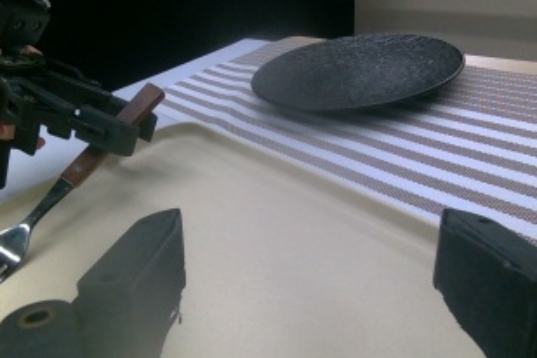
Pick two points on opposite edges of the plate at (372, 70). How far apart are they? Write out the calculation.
Real size ≈ 20.0 cm
Edge pixels: (252, 87), (462, 57)
Apparent size = √((462 − 252)² + (87 − 57)²) = 212 px
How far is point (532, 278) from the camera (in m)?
0.067
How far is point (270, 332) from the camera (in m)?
0.174
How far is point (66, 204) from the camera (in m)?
0.294
